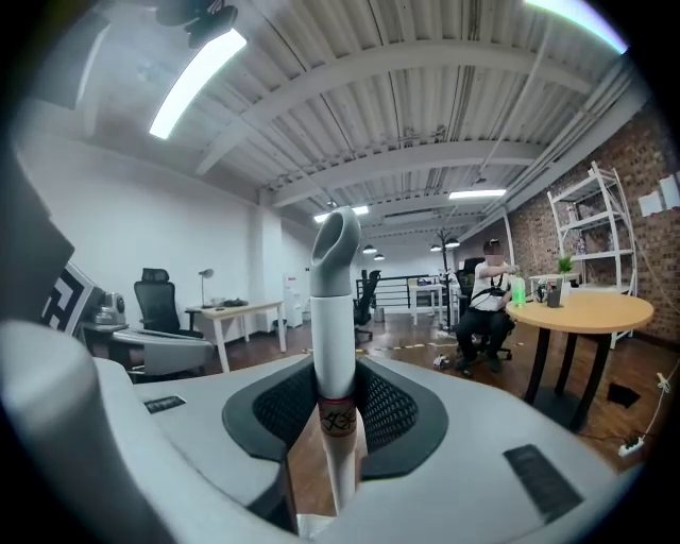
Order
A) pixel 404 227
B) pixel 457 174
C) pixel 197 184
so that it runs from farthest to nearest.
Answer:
pixel 404 227, pixel 457 174, pixel 197 184

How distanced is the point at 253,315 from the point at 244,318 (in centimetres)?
32.6

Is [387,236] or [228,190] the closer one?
[228,190]

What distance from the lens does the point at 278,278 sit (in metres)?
4.84

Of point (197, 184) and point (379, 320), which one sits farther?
point (379, 320)

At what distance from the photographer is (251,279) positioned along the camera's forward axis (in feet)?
14.34

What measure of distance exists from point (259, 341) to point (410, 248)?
737.3 cm

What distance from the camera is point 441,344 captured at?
280.4cm

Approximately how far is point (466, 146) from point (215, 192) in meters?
6.05

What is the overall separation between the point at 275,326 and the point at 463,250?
9811 mm

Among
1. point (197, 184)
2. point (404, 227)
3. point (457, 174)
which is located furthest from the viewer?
point (404, 227)

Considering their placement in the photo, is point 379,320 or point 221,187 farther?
point 379,320

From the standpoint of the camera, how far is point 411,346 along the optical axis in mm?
2965

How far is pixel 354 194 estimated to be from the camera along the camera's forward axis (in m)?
5.41

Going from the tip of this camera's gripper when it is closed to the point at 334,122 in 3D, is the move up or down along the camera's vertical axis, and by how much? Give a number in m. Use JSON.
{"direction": "up", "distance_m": 2.856}

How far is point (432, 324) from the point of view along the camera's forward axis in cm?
410.5

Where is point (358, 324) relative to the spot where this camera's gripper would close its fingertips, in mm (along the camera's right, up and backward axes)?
(449, -1148, -3296)

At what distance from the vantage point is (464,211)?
612.7 centimetres

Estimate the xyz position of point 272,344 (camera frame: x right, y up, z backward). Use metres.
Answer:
(-1.645, -1.881, -3.659)

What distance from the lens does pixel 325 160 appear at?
11.664 ft

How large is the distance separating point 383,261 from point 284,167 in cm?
636.0

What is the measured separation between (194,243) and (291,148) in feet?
9.84

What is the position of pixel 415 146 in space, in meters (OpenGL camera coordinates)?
(1.816, 2.896, -3.011)

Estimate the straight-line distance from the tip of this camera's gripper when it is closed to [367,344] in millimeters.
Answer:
3729

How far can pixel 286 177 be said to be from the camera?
4082mm

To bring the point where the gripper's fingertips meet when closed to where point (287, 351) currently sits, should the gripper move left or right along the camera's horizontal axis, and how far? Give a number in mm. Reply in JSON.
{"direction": "left", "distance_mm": 1121}

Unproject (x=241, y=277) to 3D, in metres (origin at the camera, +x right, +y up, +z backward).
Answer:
(-2.659, -0.225, -4.052)
